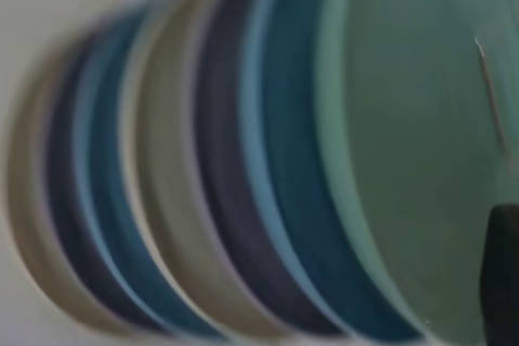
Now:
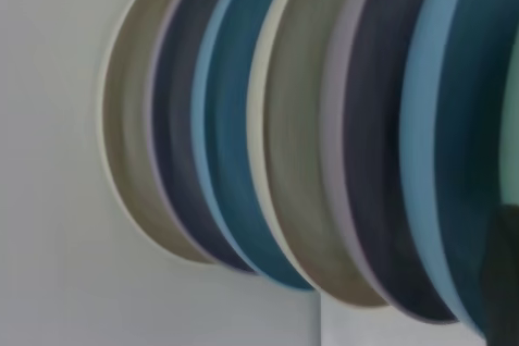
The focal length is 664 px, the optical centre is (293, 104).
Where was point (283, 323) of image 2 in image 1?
out of view
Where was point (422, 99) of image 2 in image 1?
[253, 146]
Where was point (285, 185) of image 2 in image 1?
[177, 244]
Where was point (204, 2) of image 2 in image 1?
[75, 94]
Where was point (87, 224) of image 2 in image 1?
[21, 322]
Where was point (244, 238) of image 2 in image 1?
[157, 301]
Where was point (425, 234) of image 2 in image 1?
[288, 261]
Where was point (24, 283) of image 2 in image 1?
out of view
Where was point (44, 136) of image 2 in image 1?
out of view
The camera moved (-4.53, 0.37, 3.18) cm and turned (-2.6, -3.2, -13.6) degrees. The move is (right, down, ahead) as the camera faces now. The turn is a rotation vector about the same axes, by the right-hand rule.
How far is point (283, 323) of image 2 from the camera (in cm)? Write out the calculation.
Same point in image 1: out of view, so can't triangulate
Estimated depth ≈ 49.3 cm
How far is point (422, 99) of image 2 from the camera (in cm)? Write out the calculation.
Same point in image 1: (253, 146)
Lens distortion: small
Without the rotation = (253, 146) rotated by (2.6, 3.2, 13.6) degrees = (285, 110)
Parallax in x = 285 − 422 = -137 px
Pixels from centre = 285 − 293 = -8 px
Depth = (focal length × move right − pixels from centre × move ahead) ÷ parallax = (664 × (-4.53) − (-8) × 3.18) ÷ (-137) = (-3007.92 − (-25.44)) ÷ (-137) = -2982.48 ÷ (-137) = 21.8 cm
